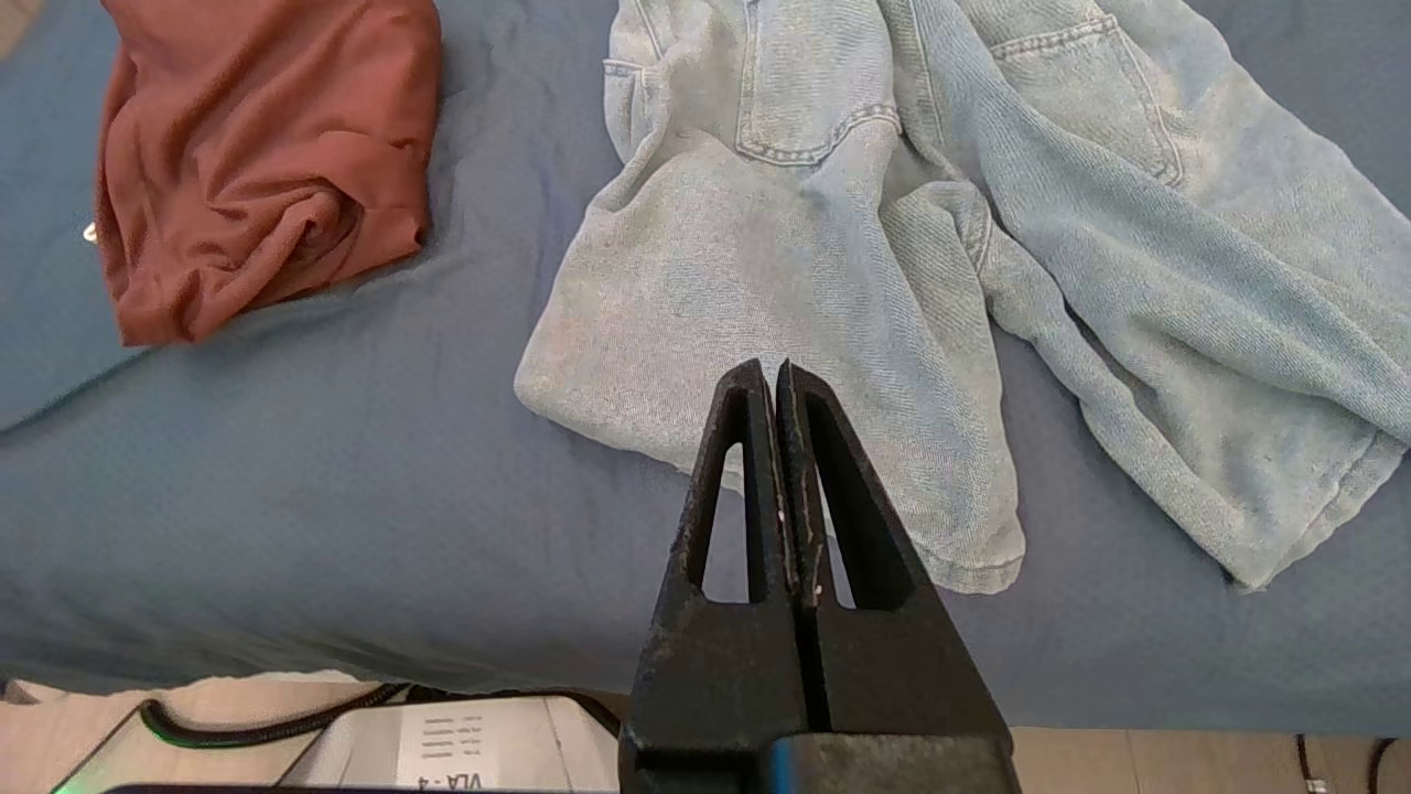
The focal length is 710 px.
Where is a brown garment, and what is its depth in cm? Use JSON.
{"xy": [271, 92], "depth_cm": 46.1}
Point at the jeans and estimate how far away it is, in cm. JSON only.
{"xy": [923, 169], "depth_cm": 40.2}
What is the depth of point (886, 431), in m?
0.348
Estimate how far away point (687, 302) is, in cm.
38.7
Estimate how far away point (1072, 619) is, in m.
0.343
